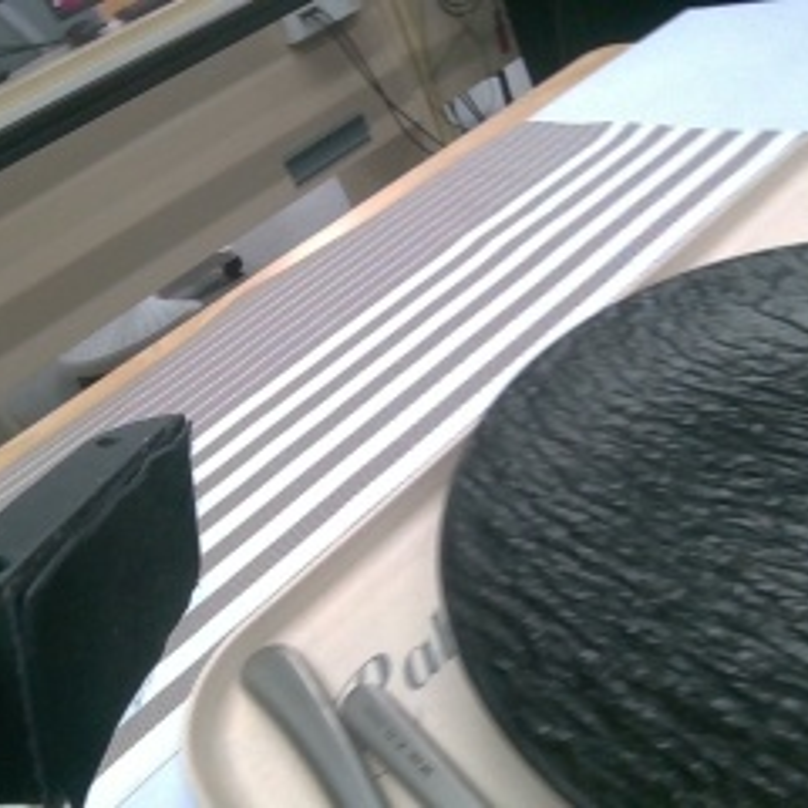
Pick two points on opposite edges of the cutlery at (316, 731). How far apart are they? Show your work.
Physical size ~ 1.4 cm
Endpoints: (294, 747), (338, 717)
Size in the image = sqrt((338 - 294)**2 + (747 - 717)**2) = 53 px
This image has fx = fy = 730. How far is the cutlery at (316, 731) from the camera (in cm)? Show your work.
Depth = focal length * physical size / size in the image = 730 * 1.4 / 53 = 19.3 cm
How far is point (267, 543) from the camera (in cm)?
27.4
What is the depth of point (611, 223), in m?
0.366
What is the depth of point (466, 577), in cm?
19.6
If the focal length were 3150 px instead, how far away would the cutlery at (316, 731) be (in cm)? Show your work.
Depth = focal length * physical size / size in the image = 3150 * 1.4 / 53 = 83.2 cm
